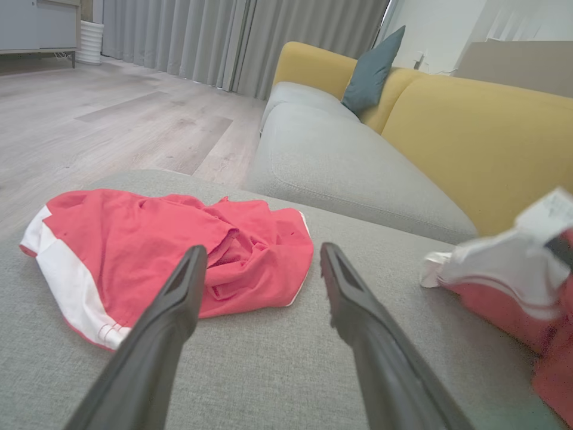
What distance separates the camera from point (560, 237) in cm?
20.4

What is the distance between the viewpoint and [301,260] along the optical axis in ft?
0.965

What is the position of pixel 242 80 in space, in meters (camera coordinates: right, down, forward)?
(-0.522, -1.579, 3.445)

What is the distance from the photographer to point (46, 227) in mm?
221

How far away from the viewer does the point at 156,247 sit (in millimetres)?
231

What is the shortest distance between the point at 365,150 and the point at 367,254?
0.653m

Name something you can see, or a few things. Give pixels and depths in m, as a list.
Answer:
- teal pillow [372, 68]: 1.824 m

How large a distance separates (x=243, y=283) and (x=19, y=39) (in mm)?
2591

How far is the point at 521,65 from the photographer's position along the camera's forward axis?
1.248 meters

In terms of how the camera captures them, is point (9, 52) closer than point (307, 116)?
No

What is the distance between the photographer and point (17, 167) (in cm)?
93.6

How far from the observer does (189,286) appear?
0.266ft

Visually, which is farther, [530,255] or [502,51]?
[502,51]

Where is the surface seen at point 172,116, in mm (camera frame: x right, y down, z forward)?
(-774, -671, 1954)

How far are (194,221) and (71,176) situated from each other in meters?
1.015

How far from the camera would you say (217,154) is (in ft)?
5.152

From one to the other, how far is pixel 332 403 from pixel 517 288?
0.199m

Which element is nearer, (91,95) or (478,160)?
(478,160)
